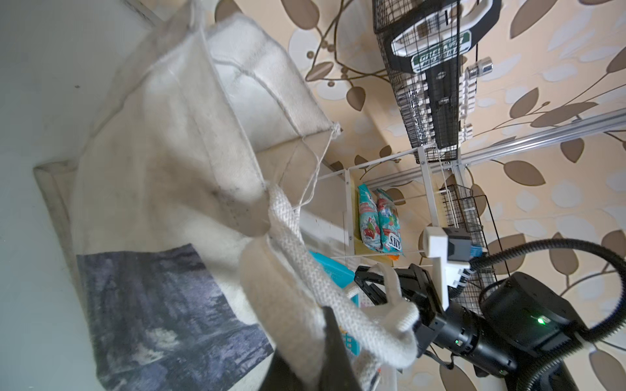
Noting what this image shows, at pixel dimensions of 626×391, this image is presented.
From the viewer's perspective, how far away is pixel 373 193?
0.610 meters

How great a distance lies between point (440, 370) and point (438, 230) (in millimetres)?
699

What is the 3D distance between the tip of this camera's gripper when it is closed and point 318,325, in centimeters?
3.0

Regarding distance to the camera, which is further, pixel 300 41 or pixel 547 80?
pixel 547 80

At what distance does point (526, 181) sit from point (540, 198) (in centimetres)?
6.1

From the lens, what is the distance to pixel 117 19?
0.337 meters

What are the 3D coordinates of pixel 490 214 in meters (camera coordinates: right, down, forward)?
(0.604, 0.060, 0.739)

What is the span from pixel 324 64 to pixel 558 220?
0.803 meters

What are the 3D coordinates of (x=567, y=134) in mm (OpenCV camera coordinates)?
(798, -181, 681)

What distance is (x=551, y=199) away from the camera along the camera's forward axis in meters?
0.672

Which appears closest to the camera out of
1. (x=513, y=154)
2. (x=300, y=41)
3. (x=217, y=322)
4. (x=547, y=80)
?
(x=217, y=322)

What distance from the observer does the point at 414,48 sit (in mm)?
298

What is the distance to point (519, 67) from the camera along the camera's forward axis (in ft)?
1.654

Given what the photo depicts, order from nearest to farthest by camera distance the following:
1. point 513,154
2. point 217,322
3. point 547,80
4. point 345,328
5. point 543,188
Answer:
point 345,328 → point 217,322 → point 547,80 → point 543,188 → point 513,154

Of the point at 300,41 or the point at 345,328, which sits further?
the point at 300,41

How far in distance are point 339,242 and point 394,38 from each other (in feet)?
1.983

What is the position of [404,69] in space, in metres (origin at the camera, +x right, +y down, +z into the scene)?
(0.138, -0.177, 0.327)

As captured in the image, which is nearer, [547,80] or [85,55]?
[85,55]

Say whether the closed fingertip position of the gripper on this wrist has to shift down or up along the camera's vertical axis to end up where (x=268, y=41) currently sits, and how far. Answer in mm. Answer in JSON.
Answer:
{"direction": "up", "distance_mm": 156}

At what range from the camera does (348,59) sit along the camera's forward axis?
486mm

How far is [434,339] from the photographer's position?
0.258 m

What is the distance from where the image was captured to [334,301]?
0.087 meters

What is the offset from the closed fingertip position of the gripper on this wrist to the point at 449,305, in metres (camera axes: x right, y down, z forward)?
(0.178, 0.082, 0.188)

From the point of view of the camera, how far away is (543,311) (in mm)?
231

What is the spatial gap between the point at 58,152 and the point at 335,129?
0.324m

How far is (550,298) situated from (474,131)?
1.985 ft

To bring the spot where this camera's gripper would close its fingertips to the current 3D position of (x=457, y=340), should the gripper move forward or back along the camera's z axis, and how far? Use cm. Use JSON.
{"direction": "forward", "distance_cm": 17.6}
